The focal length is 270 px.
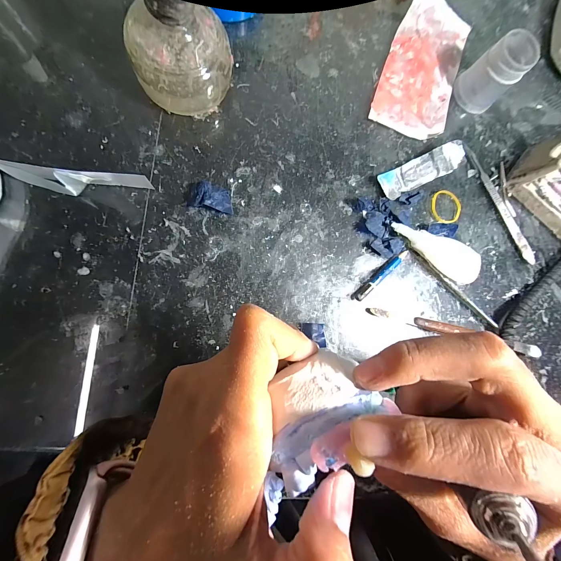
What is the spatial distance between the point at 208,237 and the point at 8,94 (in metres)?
0.19

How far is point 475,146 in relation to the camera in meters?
0.28

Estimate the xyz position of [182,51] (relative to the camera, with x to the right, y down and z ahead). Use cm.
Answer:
(-6.9, -16.1, 18.9)

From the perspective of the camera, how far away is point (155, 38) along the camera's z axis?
18.5 cm

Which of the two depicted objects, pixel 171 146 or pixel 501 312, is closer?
pixel 171 146

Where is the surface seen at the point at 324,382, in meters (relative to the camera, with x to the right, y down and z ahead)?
(0.017, 0.038, 0.101)

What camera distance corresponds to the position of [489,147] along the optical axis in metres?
0.28

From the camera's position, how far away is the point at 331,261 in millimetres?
242

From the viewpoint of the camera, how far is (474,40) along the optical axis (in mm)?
286

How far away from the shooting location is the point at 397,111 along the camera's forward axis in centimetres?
26.4

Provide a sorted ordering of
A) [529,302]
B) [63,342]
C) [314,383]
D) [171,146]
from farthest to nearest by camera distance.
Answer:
[529,302], [171,146], [63,342], [314,383]

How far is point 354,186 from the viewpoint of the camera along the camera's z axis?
0.25 metres

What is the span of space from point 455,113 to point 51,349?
42.5cm

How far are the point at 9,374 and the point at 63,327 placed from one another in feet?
0.16

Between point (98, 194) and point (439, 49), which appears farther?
point (439, 49)

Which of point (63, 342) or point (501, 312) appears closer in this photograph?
point (63, 342)

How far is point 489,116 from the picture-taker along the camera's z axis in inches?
11.11

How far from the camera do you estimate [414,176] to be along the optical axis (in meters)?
0.26

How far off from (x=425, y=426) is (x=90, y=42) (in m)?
0.35

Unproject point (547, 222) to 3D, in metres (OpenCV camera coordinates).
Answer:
(0.273, -0.059, 0.275)

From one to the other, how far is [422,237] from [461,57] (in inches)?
8.21

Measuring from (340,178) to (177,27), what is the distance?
0.16 m

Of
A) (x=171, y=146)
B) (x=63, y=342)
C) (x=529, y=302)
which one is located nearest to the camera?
(x=63, y=342)
